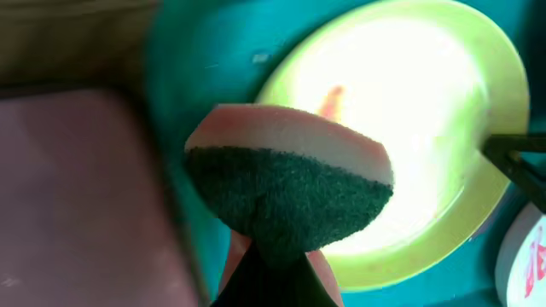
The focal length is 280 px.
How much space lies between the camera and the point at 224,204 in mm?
70

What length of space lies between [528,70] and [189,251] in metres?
0.259

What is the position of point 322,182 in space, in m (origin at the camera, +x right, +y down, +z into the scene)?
(0.012, 0.007, 0.067)

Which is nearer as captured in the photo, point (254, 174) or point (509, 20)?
point (254, 174)

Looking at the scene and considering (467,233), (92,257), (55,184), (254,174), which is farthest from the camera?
(467,233)

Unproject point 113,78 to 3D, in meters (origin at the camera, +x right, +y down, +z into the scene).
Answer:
(-0.083, -0.039, 0.142)

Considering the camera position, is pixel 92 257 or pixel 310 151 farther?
pixel 92 257

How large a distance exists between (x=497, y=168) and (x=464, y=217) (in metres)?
0.047

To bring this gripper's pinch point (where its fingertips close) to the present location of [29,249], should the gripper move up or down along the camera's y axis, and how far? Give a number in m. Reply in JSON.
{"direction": "down", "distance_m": 0.023}

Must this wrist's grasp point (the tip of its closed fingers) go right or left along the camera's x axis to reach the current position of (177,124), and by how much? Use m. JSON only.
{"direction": "left", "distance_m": 0.052}

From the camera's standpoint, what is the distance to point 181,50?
14.3 centimetres

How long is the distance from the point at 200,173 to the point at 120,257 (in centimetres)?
14.9

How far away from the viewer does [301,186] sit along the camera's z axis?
2.63 inches

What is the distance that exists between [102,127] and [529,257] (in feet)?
1.149

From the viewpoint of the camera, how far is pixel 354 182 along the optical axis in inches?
2.65

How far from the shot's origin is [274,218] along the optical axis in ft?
0.227

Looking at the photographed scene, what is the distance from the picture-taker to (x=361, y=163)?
7.0 centimetres

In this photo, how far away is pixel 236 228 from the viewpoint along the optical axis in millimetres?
72

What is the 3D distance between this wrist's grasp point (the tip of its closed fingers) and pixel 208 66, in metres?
0.102

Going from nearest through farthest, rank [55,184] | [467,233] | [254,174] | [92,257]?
[254,174], [55,184], [92,257], [467,233]

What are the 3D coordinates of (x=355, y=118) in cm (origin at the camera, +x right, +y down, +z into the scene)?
(5.1, -2.3, 17.4)

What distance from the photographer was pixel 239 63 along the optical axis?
15.0 centimetres

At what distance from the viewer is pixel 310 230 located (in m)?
0.070

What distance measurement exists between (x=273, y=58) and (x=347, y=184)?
106 mm

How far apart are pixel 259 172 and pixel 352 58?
0.400ft

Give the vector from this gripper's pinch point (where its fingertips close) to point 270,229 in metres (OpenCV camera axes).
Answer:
(0.000, -0.015, -0.026)

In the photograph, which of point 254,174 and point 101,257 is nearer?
point 254,174
